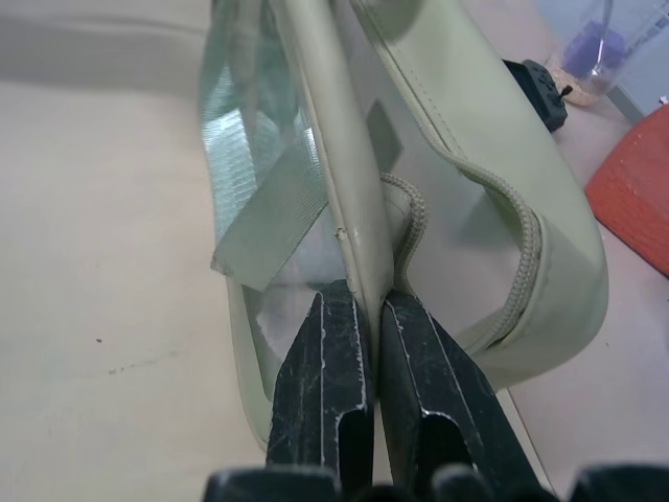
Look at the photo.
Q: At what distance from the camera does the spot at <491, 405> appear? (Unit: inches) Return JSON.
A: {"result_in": 2.4}
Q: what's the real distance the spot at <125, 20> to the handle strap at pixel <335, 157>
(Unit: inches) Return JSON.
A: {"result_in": 13.6}
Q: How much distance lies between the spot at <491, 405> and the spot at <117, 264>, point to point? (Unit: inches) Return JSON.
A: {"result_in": 8.7}
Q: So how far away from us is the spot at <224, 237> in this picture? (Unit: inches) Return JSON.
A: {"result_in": 5.5}
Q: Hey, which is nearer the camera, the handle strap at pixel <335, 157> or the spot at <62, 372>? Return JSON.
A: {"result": "handle strap at pixel <335, 157>"}
